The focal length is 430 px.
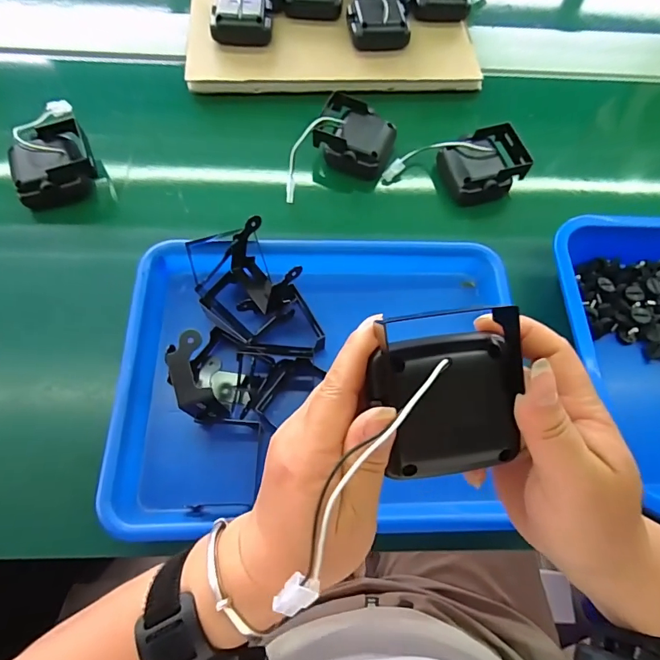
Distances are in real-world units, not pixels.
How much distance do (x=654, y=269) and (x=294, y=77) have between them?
446 mm

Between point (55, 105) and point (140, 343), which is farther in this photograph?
point (55, 105)

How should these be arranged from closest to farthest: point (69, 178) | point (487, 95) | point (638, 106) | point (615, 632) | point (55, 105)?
point (615, 632) < point (69, 178) < point (55, 105) < point (638, 106) < point (487, 95)

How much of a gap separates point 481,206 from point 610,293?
166 mm

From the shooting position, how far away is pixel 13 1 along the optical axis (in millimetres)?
738

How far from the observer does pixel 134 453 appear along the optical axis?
0.330 meters

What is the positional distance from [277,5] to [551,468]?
612 mm

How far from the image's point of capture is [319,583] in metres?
0.184

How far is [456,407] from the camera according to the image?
19.9 centimetres

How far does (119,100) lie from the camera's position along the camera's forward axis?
50.6cm

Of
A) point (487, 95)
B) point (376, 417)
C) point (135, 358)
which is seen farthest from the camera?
point (487, 95)

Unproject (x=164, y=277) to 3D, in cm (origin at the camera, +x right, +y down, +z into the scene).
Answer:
(-15.0, -4.7, 39.5)

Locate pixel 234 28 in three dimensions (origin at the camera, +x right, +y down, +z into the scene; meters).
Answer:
(-0.111, -0.350, 0.513)

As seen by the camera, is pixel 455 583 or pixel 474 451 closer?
pixel 474 451

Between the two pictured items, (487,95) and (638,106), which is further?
(487,95)

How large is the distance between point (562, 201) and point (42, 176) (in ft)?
1.832

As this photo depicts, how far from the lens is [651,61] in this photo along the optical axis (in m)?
0.844

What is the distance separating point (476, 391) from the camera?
19.8 cm

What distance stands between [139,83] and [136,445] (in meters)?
0.423

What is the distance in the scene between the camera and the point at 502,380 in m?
0.197

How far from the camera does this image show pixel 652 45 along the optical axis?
82.4cm

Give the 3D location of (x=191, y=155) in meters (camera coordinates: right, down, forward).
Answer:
(-0.156, -0.195, 0.492)

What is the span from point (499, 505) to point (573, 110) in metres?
1.168
